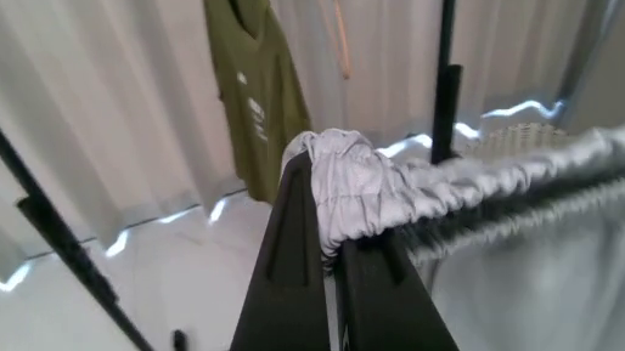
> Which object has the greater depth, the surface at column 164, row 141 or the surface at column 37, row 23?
The surface at column 164, row 141
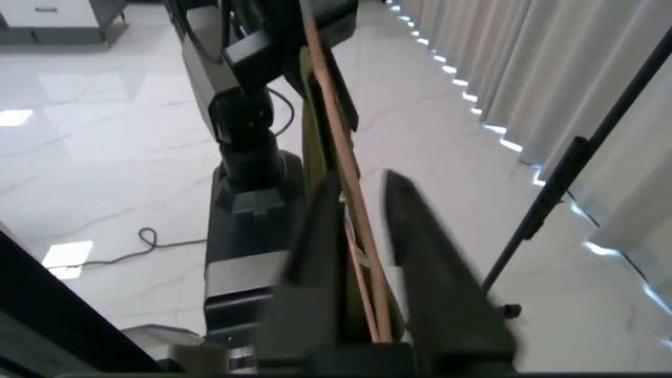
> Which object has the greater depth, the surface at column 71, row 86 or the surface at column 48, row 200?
The surface at column 71, row 86
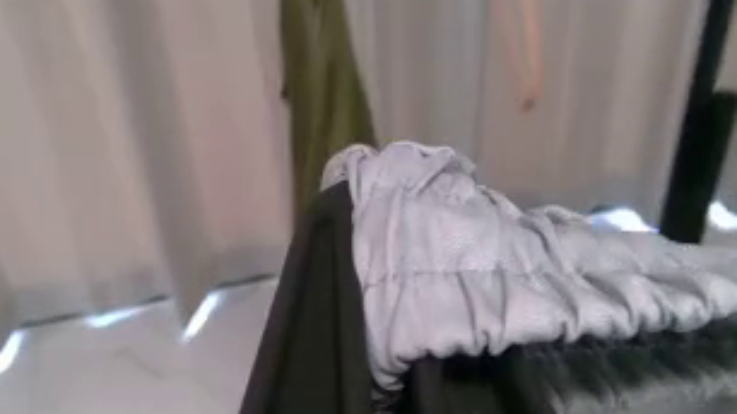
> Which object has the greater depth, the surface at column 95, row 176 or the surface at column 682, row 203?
The surface at column 95, row 176
